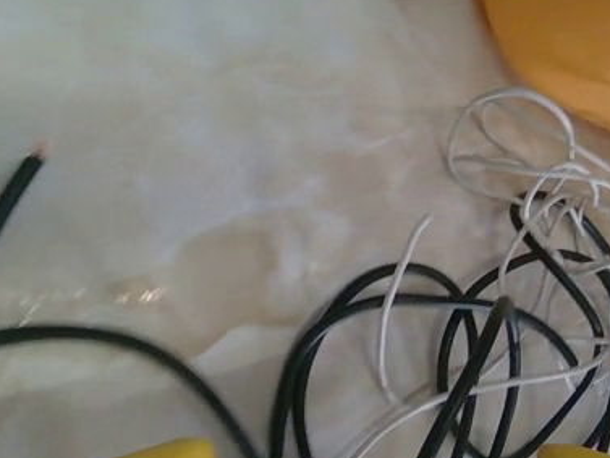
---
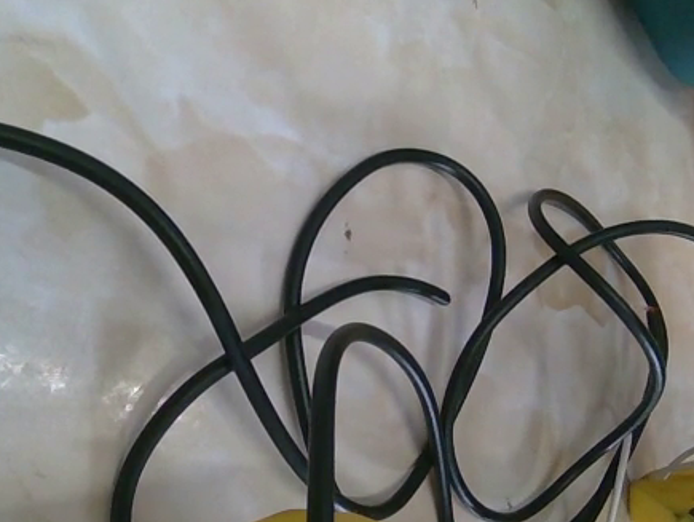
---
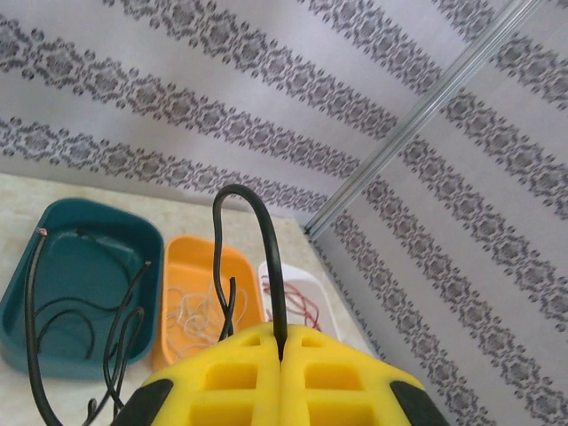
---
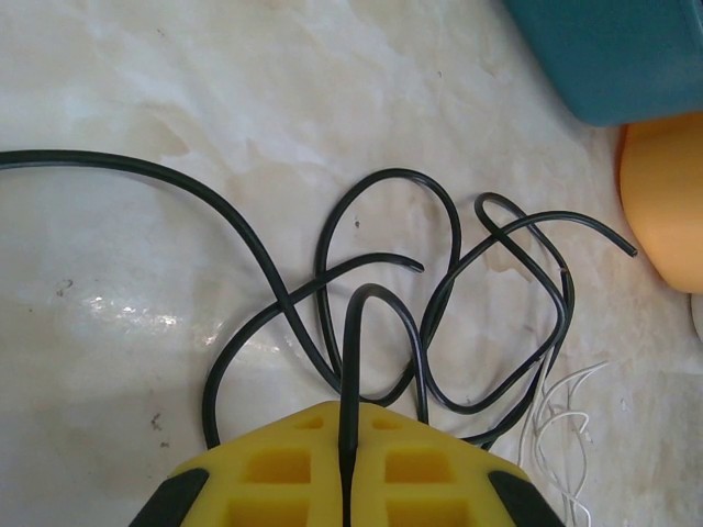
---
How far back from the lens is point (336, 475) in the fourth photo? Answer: I'd say 6.3 cm.
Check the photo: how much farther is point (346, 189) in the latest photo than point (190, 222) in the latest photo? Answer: My estimate is 3.0 cm.
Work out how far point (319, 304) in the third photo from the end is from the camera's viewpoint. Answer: The camera is 12.2 cm from point (319, 304) in the third photo from the end.
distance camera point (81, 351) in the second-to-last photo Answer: Approximately 42.4 cm.
